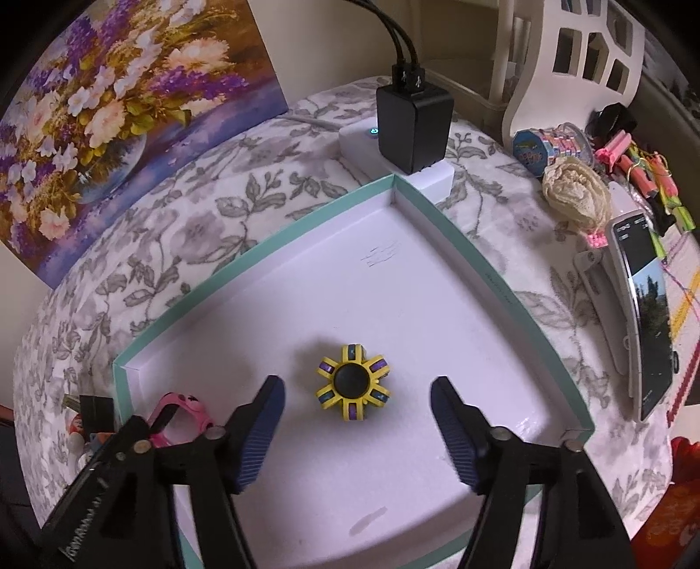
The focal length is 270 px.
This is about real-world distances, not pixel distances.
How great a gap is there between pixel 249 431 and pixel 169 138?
404 millimetres

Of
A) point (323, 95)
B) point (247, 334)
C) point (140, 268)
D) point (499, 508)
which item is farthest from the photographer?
point (323, 95)

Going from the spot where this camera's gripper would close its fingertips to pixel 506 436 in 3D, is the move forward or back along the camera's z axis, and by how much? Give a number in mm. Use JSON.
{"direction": "back", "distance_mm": 61}

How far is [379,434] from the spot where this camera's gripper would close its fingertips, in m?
0.05

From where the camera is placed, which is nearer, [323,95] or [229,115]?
[229,115]

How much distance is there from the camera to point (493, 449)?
0.216ft

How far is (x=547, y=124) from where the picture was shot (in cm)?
21.0

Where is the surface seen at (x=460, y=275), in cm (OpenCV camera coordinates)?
(7.6, -2.3, 18.2)

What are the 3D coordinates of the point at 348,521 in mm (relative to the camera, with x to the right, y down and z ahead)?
(-4, 136, 132)

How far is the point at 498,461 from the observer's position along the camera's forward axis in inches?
2.39

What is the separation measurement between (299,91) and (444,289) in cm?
38.6

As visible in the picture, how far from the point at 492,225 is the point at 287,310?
179 mm

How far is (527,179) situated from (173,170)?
1.530 feet

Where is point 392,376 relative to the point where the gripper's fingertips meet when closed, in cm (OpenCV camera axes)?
(2.2, 0.6, 3.5)

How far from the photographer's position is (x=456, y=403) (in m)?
0.09

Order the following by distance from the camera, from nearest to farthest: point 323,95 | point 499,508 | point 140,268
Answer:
point 499,508, point 140,268, point 323,95

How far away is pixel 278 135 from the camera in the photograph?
0.28 m

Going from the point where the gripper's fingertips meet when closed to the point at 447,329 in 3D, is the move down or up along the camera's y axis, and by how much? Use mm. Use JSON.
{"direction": "up", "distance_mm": 22}

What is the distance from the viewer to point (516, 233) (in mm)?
192

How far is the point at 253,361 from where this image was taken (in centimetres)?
17.9

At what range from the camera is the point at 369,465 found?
0.14m

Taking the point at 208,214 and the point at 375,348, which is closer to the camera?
the point at 375,348

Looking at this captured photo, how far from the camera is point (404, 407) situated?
156mm

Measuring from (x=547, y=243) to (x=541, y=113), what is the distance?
176mm

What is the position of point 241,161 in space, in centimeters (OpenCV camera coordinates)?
(-13.8, -17.9, 27.2)

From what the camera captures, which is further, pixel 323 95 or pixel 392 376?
pixel 323 95

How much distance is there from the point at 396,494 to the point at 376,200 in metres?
0.21
